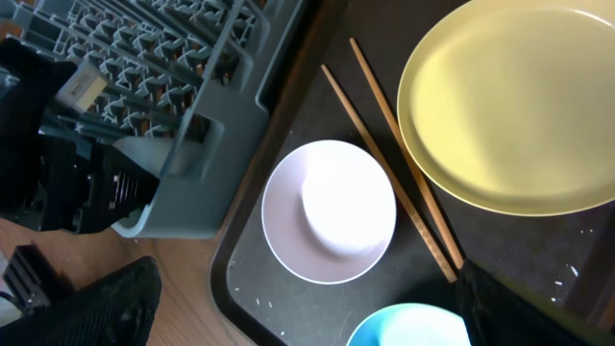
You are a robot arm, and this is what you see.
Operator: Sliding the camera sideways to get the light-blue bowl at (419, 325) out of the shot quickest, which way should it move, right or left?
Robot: Left.
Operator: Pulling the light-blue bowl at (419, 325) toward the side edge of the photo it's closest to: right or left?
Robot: Right.
